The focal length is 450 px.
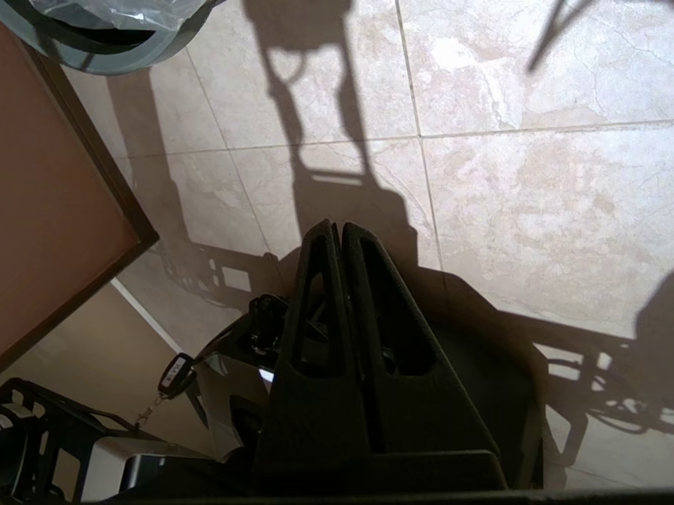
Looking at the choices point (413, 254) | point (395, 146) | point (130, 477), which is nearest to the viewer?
point (130, 477)

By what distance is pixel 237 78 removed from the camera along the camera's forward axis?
1.966 ft

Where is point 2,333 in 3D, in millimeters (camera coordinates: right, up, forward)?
(-553, -134, 707)

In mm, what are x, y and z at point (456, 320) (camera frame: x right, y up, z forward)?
(178, -102, 695)

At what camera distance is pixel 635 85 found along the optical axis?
413 millimetres

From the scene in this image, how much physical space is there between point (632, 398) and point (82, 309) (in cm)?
113.3

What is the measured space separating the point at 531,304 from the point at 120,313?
100.2 cm

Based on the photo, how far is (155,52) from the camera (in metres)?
0.270

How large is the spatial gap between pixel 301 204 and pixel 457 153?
25.7 centimetres

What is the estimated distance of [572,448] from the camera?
2.467 ft

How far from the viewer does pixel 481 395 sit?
617mm

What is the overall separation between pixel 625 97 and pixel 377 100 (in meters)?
0.242

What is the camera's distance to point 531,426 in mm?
651

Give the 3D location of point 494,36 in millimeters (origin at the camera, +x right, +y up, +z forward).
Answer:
(148, 205, 437)

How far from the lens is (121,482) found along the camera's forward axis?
0.466 metres

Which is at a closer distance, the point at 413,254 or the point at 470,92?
the point at 470,92

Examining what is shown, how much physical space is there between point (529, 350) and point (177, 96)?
0.637 m

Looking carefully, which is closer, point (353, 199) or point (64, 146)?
point (353, 199)

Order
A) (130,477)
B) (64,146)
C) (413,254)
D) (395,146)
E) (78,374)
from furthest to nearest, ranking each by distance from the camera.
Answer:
(78,374), (64,146), (413,254), (395,146), (130,477)

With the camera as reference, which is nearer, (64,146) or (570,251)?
(570,251)

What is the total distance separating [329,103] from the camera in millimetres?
562

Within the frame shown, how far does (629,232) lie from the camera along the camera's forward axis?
19.56 inches

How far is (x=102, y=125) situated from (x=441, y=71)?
2.049ft
